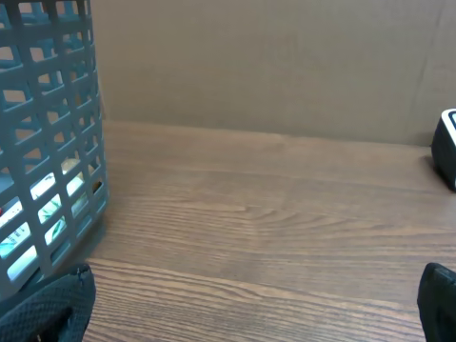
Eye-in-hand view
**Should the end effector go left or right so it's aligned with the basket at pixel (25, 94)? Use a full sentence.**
The basket lies to the gripper's left.

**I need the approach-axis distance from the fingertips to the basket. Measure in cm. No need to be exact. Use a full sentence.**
For the fingertips to be even with the basket, the arm must advance 14 cm.

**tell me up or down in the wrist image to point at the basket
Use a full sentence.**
Seen from the hand camera, aiming at the basket calls for a shift up.

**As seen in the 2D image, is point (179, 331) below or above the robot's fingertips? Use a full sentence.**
Point (179, 331) appears below the robot's fingertips in the 2D image.

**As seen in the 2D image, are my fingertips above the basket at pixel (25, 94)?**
No.

